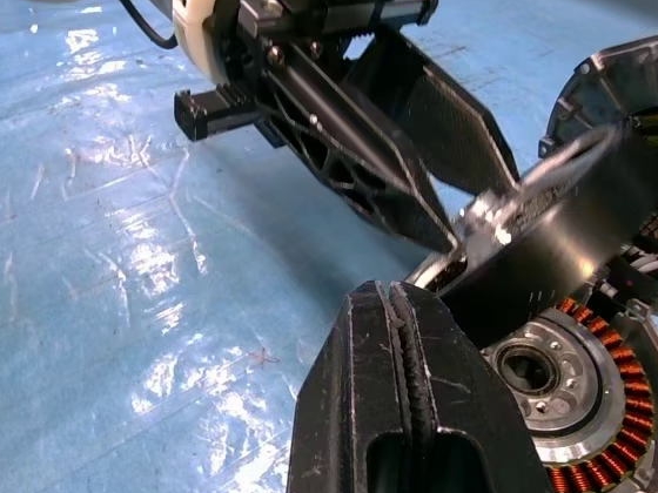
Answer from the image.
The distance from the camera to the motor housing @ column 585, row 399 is 125 mm.
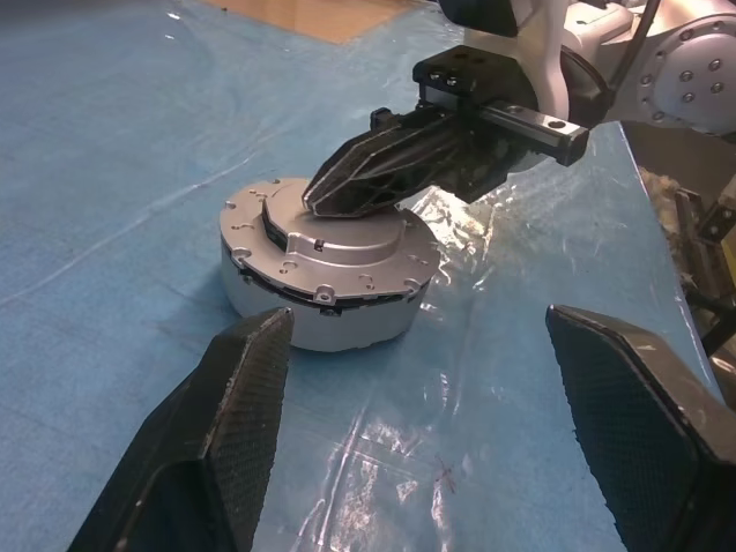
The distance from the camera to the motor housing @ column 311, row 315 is 169 mm.
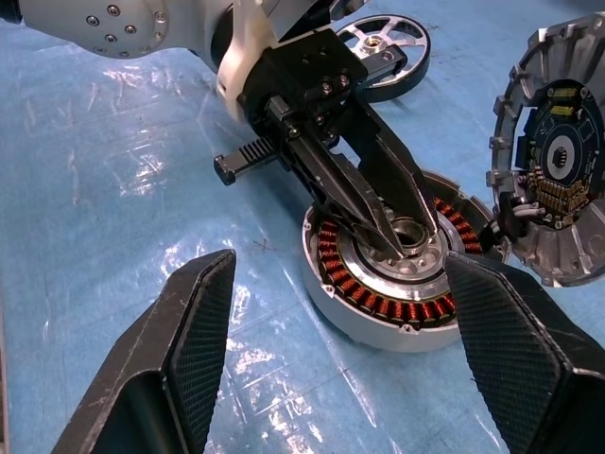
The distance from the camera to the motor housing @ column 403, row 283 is 163 mm.
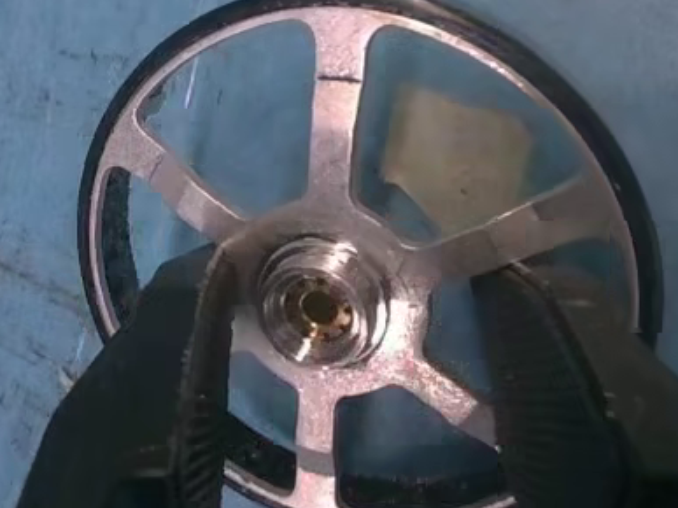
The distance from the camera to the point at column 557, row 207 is 101 mm.
